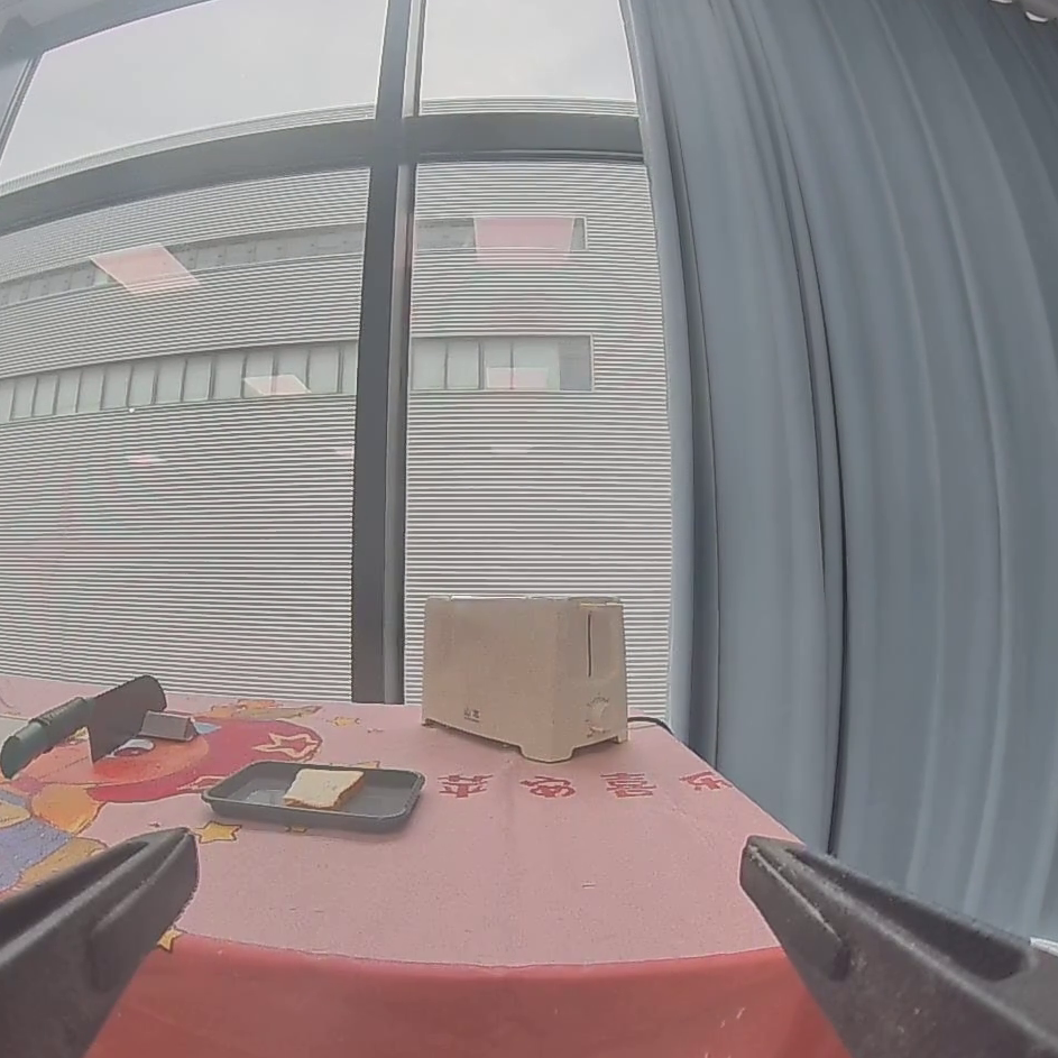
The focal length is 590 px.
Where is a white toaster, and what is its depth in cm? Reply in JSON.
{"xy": [524, 673], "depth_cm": 58.0}
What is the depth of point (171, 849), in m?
0.09
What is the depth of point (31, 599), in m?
1.28
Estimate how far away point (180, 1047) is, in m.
0.22
